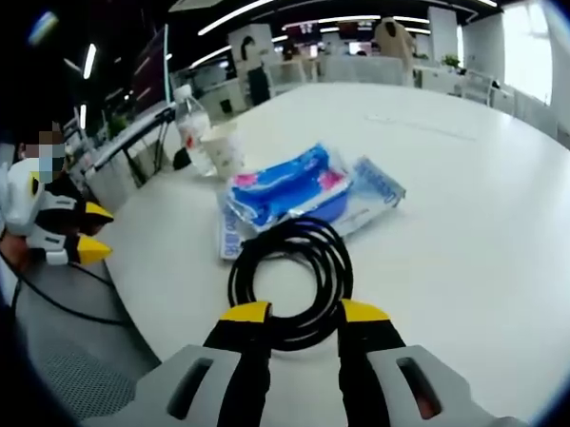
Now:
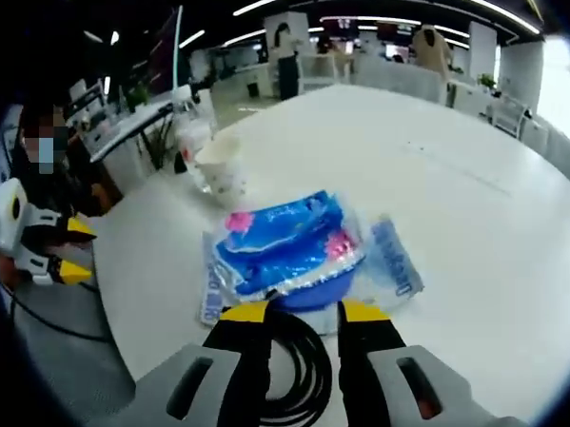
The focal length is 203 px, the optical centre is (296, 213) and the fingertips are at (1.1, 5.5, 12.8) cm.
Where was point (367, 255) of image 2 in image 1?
[354, 182]
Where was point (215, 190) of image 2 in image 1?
[219, 165]
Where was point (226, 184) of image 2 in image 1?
[229, 157]
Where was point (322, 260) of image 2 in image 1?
[318, 191]
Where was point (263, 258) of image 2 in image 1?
[270, 195]
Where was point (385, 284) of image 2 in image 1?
[373, 199]
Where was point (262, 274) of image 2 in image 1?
[271, 209]
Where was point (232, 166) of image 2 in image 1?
[233, 141]
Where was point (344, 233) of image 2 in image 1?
[332, 171]
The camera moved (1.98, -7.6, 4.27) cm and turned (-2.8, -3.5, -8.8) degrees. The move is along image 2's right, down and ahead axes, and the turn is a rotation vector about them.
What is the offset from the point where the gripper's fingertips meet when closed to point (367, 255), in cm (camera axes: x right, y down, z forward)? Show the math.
Match in image 1: (354, 182)
Lens distortion: small
Without the rotation = (354, 182) rotated by (2.8, 3.5, 8.8) degrees = (373, 182)
Parallax in y = 182 - 255 = -73 px
Pixels from centre = 182 - 213 = -31 px
Depth = (focal length * move down - pixels from centre * move ahead) / parallax = (203 * (-7.6) - (-31) * 4.27) / (-73) = (-1542.8 - (-132.37)) / (-73) = -1410.43 / (-73) = 19.3 cm
Right of the camera ≈ 7.1 cm
Down from the camera ≈ 4.3 cm
Offset = (right, down, depth) - fingertips = (7.1, 4.3, 19.3) - (1.1, 5.5, 12.8) = (6.0, -1.2, 6.5) cm
If I closed now, would that point be between the fingertips? no
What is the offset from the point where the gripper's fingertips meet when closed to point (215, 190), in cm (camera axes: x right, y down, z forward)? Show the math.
Match in image 1: (219, 165)
Lens distortion: too large to triangulate
Depth by eye ≈ 25.5 cm
Right of the camera ≈ -10.9 cm
Down from the camera ≈ -3.0 cm
Offset = (right, down, depth) - fingertips = (-10.9, -3.0, 25.5) - (1.1, 5.5, 12.8) = (-12.0, -8.5, 12.7) cm
If I closed now, would that point be between the fingertips? no
